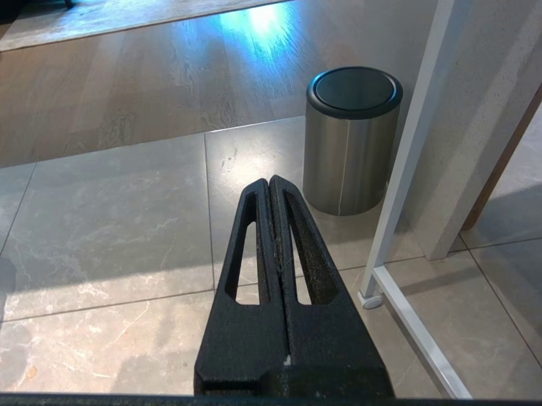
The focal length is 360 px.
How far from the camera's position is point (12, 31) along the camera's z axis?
189.5cm

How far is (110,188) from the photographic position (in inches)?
41.78

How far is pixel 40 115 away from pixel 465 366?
1.560 metres

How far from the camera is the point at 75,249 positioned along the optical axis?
3.017 ft

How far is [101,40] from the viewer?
172.2 centimetres

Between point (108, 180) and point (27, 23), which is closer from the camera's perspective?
point (108, 180)

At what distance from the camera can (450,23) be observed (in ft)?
1.154

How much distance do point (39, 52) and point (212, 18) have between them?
87.7cm

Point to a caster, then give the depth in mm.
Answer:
(371, 299), 753 mm

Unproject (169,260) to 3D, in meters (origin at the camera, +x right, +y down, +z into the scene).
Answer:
(-0.257, 0.145, 0.882)

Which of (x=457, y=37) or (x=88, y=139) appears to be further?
(x=88, y=139)

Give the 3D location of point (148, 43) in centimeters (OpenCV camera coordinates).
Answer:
(-58.3, -75.2, 165.9)

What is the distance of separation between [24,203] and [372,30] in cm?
110.4

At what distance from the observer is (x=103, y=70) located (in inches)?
60.02

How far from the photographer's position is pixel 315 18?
1690 mm

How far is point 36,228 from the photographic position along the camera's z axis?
975 millimetres

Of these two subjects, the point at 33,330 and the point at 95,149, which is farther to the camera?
the point at 95,149

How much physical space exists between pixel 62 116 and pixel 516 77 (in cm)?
140.2
